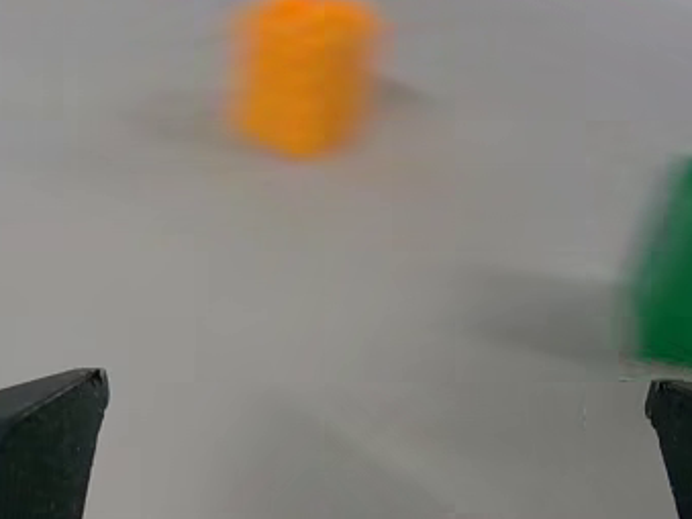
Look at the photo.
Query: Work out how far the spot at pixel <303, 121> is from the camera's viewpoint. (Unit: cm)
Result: 25.3 centimeters.
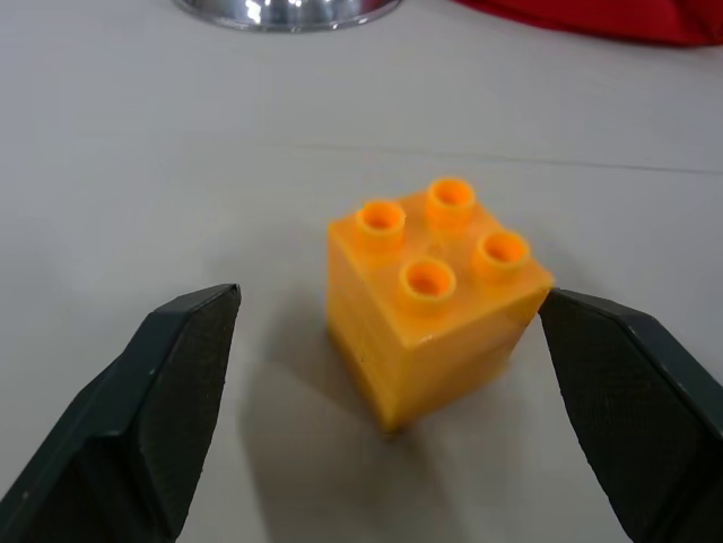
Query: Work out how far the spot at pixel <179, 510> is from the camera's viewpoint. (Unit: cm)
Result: 6.7 centimeters.
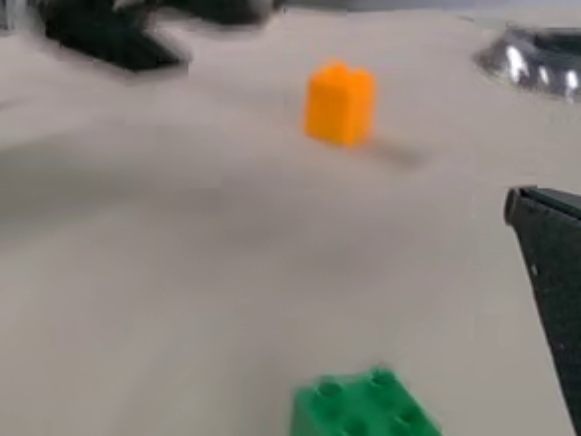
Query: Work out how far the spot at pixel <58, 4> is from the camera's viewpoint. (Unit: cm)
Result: 36.9 centimeters.
